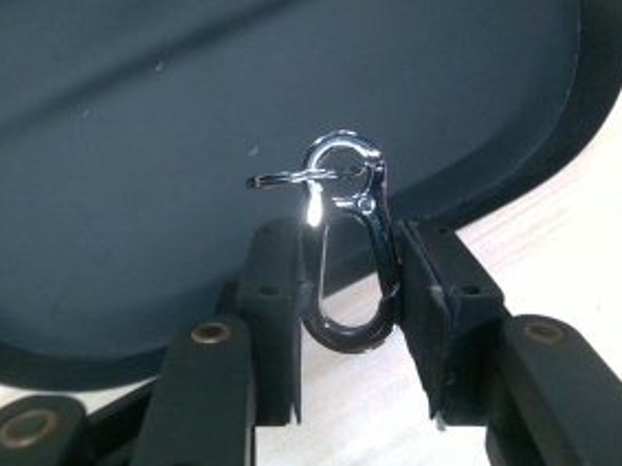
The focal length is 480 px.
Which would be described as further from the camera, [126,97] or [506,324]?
[126,97]

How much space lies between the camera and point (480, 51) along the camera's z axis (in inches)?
8.11

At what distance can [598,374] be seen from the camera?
0.208ft

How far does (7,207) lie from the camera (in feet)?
0.580

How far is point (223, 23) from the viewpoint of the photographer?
0.607 ft

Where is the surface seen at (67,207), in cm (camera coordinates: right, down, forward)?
(-9.3, -1.0, 18.1)

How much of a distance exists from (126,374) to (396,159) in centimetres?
13.7

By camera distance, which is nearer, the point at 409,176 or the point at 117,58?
the point at 117,58

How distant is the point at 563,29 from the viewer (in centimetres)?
21.2

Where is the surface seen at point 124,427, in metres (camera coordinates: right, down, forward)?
(-0.026, 0.027, 0.067)

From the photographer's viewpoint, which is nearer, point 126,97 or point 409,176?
point 126,97

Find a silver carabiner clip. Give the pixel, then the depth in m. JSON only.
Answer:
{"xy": [346, 251], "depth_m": 0.202}

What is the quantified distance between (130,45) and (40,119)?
1.73 inches

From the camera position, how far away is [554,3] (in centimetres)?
21.0

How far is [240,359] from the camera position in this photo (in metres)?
0.067

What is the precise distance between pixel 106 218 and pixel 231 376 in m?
0.141

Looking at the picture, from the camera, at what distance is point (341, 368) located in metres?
0.205

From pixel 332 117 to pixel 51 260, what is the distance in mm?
124
